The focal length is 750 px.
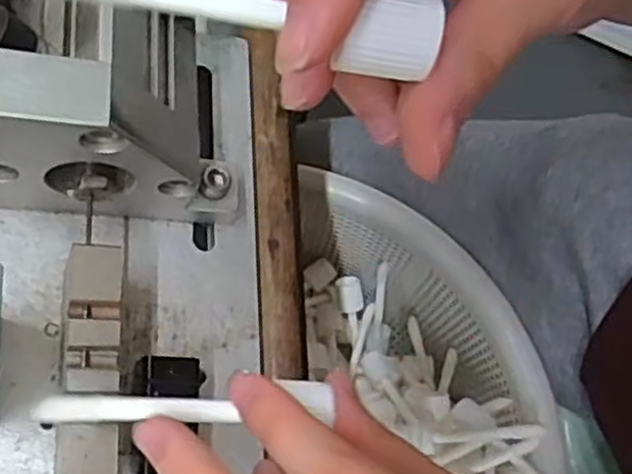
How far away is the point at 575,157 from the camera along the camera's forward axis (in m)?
0.45

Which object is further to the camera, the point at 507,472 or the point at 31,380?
the point at 507,472

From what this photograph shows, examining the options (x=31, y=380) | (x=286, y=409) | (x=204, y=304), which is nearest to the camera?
(x=286, y=409)

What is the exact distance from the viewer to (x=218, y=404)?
0.686 feet

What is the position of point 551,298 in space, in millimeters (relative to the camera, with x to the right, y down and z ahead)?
(135, 35, 454)

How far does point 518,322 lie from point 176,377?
0.938 feet

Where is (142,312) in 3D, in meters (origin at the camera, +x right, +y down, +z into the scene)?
(-0.060, 0.026, 0.256)

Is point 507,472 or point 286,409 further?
point 507,472

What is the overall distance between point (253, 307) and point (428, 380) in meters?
0.29

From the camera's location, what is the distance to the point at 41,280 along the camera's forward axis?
0.808 feet

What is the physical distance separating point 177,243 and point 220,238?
16mm

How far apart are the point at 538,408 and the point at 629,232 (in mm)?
113

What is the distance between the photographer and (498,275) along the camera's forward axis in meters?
0.47

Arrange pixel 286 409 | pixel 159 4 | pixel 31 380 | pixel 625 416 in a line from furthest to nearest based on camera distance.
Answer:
pixel 625 416
pixel 31 380
pixel 286 409
pixel 159 4

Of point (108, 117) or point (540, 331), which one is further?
point (540, 331)

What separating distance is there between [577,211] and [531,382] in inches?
4.11

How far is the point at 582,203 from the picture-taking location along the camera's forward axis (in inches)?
17.51

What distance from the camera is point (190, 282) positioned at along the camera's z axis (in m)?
0.27

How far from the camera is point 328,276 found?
550mm

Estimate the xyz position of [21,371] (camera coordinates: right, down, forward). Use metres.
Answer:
(-0.095, 0.044, 0.235)

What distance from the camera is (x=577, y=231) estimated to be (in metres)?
0.44

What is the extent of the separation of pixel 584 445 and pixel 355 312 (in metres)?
0.17

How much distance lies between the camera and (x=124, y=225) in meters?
0.26
